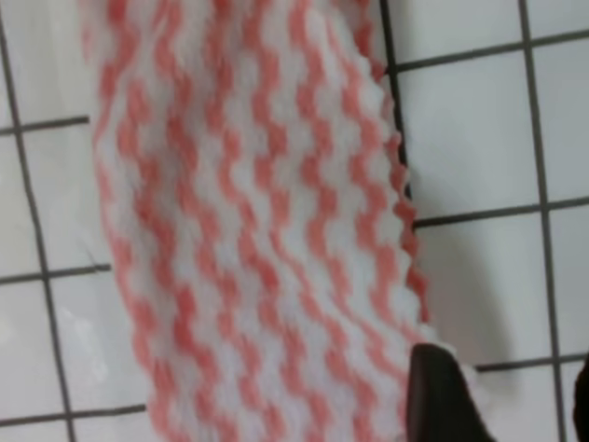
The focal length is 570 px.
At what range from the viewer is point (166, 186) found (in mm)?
173

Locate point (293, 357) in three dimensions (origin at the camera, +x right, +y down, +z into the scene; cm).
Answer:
(0.0, 4.3, 17.7)

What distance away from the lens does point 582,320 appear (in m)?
0.177

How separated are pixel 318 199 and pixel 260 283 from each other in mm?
32

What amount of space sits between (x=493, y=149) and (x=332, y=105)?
51 mm

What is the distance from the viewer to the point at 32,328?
186 mm

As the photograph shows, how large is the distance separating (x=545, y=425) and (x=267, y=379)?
8.9cm

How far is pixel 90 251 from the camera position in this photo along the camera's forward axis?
0.182 metres

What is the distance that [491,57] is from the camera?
17.2 cm

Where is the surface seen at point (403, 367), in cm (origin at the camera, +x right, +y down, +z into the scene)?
(3.4, 4.6, 17.6)

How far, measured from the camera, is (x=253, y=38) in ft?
0.554

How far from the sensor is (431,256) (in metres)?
0.178

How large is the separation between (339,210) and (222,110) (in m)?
0.047

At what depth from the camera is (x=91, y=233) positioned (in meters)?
0.182

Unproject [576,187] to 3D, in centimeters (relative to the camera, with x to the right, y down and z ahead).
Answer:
(8.5, -1.0, 17.4)

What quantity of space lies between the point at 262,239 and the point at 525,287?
83mm

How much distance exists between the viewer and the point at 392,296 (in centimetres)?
17.5

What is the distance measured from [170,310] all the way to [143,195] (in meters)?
0.037
